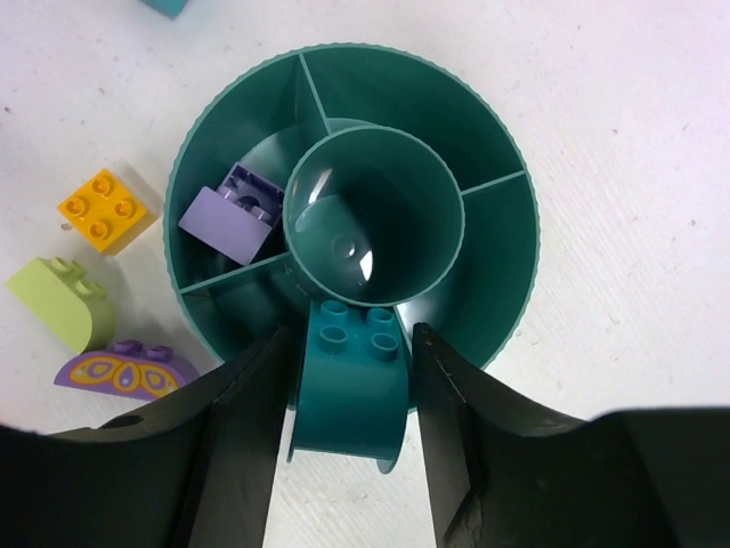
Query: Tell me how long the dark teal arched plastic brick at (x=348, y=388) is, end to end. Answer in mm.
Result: Roughly 46 mm.
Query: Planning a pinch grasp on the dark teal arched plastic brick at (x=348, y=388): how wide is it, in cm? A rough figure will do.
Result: About 3 cm.
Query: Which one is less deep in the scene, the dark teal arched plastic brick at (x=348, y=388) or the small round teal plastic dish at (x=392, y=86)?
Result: The dark teal arched plastic brick.
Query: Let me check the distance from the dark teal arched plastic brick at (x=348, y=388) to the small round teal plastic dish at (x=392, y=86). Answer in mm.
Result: Roughly 138 mm in a straight line.
